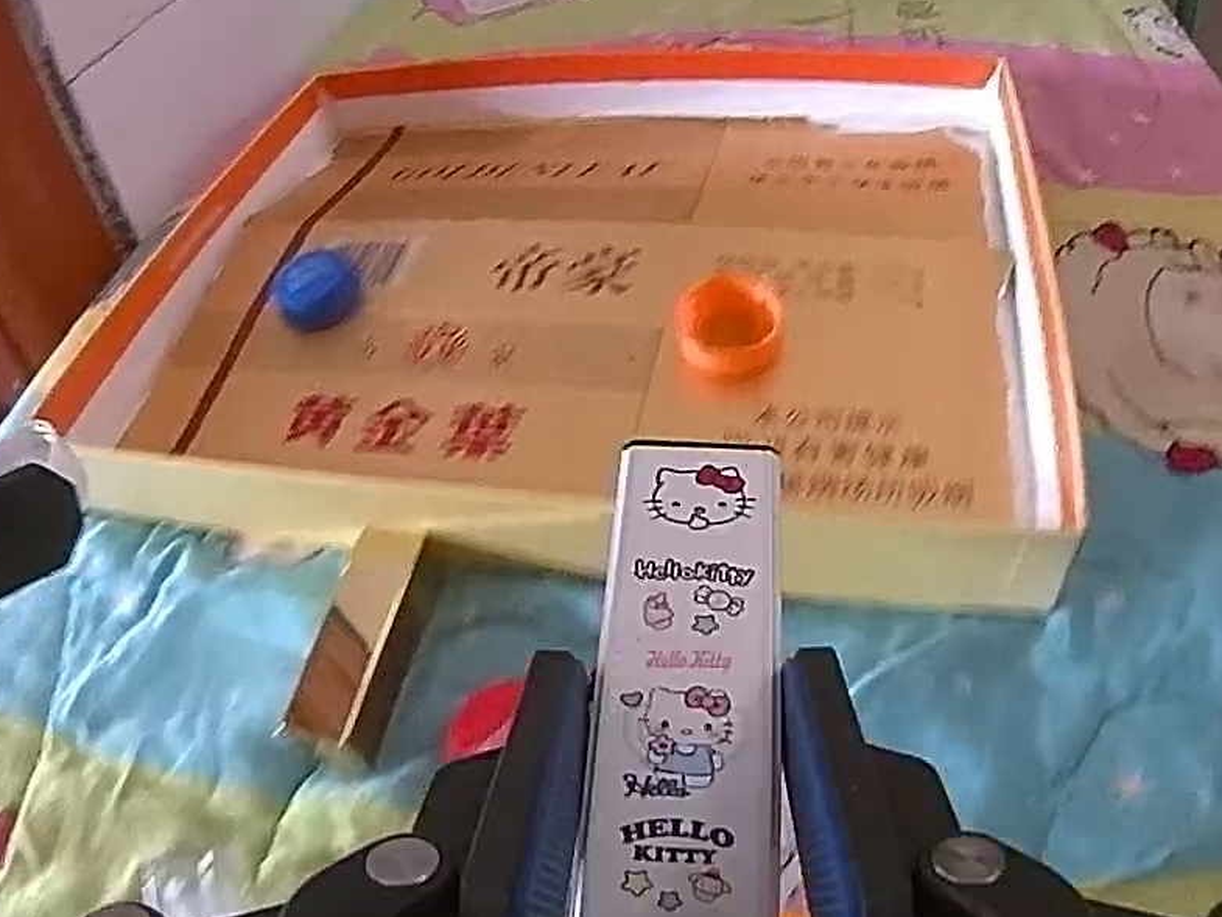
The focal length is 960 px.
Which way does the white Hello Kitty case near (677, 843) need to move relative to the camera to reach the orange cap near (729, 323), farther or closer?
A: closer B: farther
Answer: B
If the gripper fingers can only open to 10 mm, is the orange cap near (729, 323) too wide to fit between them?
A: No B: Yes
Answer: B
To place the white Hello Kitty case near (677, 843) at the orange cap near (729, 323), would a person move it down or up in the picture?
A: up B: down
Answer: A
